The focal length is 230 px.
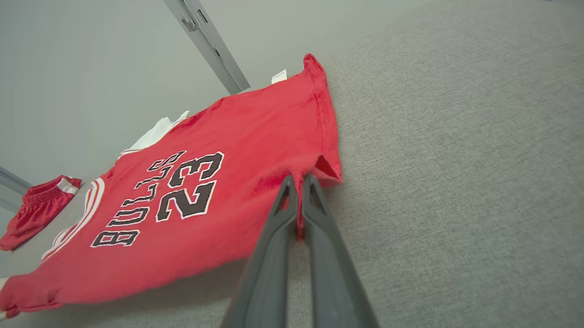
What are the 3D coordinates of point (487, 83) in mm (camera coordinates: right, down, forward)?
(174, -71, 194)

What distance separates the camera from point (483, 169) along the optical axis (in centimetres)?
15.0

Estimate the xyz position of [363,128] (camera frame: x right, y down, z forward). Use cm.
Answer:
(6.9, -3.3, 21.6)

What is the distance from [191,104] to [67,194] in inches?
17.22

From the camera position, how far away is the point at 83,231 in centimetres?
29.1

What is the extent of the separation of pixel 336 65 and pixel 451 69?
0.150 m

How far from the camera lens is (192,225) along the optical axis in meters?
0.206

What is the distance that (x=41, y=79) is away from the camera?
65.2cm

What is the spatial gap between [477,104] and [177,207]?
301mm

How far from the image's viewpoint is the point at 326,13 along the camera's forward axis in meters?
0.620

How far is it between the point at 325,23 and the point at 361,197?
0.631 metres

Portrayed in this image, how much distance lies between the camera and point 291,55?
2.246 feet

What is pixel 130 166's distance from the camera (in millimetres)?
370

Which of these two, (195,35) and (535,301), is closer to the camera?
(535,301)

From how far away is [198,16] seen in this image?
593mm

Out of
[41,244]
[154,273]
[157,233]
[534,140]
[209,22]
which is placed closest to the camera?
[534,140]

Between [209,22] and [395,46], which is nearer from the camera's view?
[395,46]

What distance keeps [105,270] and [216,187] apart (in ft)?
0.427

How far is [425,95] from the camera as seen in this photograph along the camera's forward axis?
213 mm

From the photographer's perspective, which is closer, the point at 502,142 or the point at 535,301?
the point at 535,301

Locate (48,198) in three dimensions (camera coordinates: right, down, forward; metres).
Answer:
(-0.473, 0.068, 0.415)

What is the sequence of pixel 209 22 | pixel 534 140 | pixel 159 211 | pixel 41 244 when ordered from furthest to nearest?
pixel 209 22, pixel 41 244, pixel 159 211, pixel 534 140

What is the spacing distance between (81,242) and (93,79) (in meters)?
0.640
